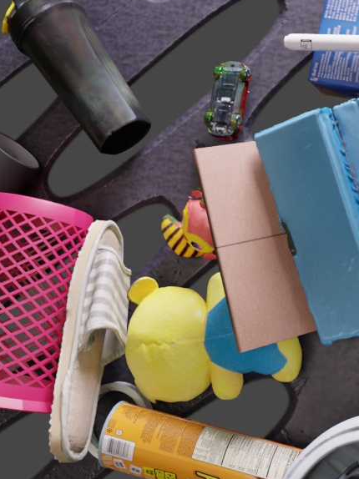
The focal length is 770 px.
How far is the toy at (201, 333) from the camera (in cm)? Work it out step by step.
Edge pixels: (125, 347), (302, 348)
True size parallel to the image plane: about 19.6 cm
Apparent size = sqrt((302 - 125)^2 + (348 - 347)^2) = 177 px
Depth = focal length * true size / apparent size = 770 * 19.6 / 177 = 85.3 cm
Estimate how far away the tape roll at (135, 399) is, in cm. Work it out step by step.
Edge pixels: (141, 393), (88, 453)
True size parallel to the image plane: about 9.5 cm
Apparent size = sqrt((141 - 88)^2 + (453 - 393)^2) = 80 px
Depth = focal length * true size / apparent size = 770 * 9.5 / 80 = 91.4 cm
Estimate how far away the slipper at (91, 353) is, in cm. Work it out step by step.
Edge pixels: (111, 220), (76, 461)
True size parallel to the image plane: about 27.3 cm
Apparent size = sqrt((111 - 76)^2 + (461 - 220)^2) = 244 px
Depth = focal length * true size / apparent size = 770 * 27.3 / 244 = 86.2 cm
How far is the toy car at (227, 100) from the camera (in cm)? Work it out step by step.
Edge pixels: (236, 61), (219, 139)
True size parallel to the image plane: about 9.2 cm
Apparent size = sqrt((236 - 219)^2 + (139 - 61)^2) = 80 px
Depth = focal length * true size / apparent size = 770 * 9.2 / 80 = 88.5 cm
